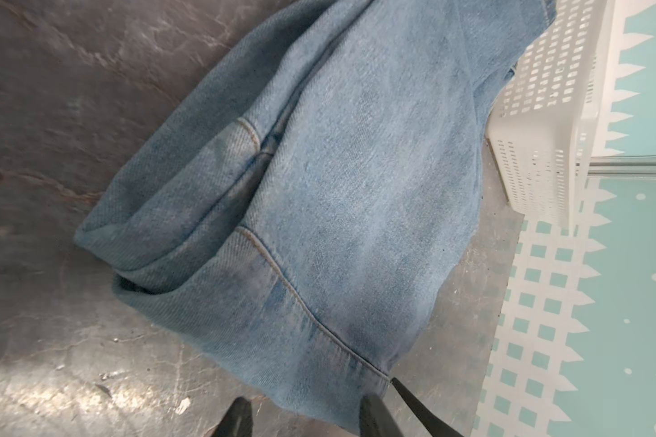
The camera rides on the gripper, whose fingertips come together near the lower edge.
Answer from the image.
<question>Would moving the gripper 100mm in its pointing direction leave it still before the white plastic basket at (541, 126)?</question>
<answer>yes</answer>
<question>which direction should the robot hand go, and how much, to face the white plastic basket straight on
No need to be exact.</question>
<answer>292mm right, 42mm up</answer>
